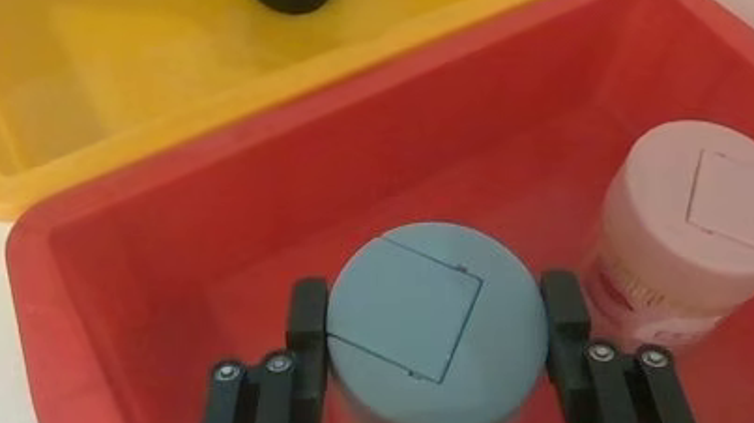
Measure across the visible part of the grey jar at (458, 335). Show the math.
Real size: about 4.8 cm
Edge pixels: (330, 348), (544, 328)
Size in pixels = sqrt((544 - 330)^2 + (348 - 328)^2) = 215 px
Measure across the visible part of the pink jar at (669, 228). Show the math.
Real size: about 4.7 cm
Edge pixels: (616, 175), (743, 302)
Size in pixels = sqrt((743 - 616)^2 + (302 - 175)^2) = 180 px
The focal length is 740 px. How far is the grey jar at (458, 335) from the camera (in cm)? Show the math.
Depth = focal length * real size / size in pixels = 740 * 4.8 / 215 = 16.5 cm
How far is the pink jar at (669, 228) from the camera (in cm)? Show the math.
Depth = focal length * real size / size in pixels = 740 * 4.7 / 180 = 19.3 cm
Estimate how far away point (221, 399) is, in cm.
14.1
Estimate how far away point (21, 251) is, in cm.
18.4
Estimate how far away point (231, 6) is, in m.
0.34
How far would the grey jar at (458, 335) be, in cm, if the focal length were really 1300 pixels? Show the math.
Depth = focal length * real size / size in pixels = 1300 * 4.8 / 215 = 29.0 cm
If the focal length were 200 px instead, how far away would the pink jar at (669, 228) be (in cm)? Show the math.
Depth = focal length * real size / size in pixels = 200 * 4.7 / 180 = 5.2 cm
